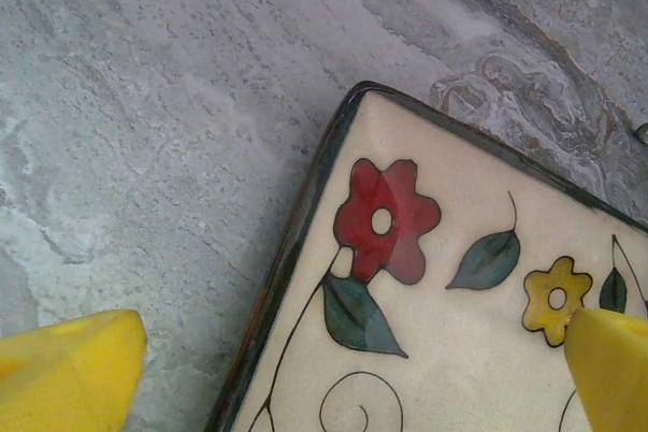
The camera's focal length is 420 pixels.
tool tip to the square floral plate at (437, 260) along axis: 48mm
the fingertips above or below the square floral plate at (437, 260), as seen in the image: below
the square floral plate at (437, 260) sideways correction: right: 28mm
